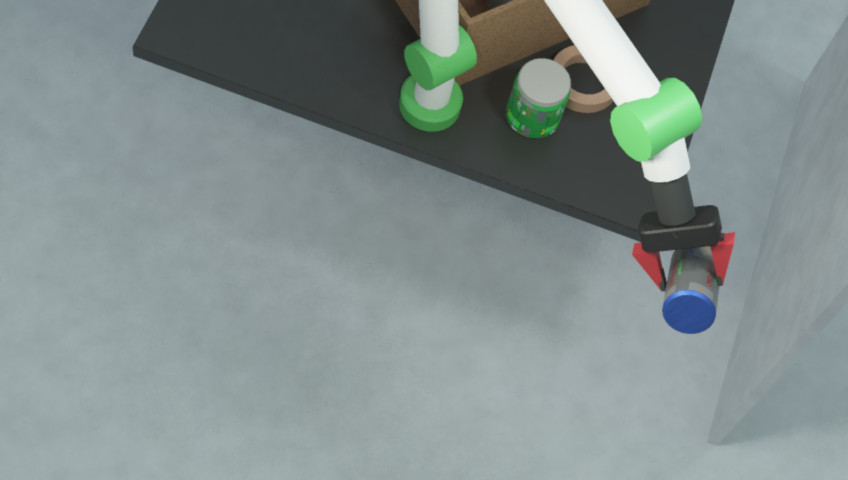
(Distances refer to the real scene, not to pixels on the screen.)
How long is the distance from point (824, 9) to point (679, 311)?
1671 mm

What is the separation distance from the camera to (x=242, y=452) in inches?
102.30

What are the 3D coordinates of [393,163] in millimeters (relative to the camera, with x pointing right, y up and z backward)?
(-62, 155, -2908)

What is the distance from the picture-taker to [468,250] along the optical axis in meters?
2.838

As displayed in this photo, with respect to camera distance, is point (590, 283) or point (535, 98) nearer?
point (535, 98)

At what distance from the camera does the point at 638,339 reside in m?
2.792

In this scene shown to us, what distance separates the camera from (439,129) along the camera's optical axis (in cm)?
220.9

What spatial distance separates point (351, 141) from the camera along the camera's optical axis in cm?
292.1

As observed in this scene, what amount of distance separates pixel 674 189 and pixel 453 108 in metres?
0.552

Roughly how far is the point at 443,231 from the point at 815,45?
978 mm

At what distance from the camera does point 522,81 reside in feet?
7.055

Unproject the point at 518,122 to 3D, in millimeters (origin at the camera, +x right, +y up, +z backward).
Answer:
(145, 181, -2203)

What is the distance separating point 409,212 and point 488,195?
16.8 cm

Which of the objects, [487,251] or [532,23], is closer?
[532,23]

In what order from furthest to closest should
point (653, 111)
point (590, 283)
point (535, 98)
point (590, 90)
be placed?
point (590, 283) > point (590, 90) > point (535, 98) > point (653, 111)

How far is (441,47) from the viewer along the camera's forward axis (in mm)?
2062

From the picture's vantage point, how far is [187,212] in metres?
2.805
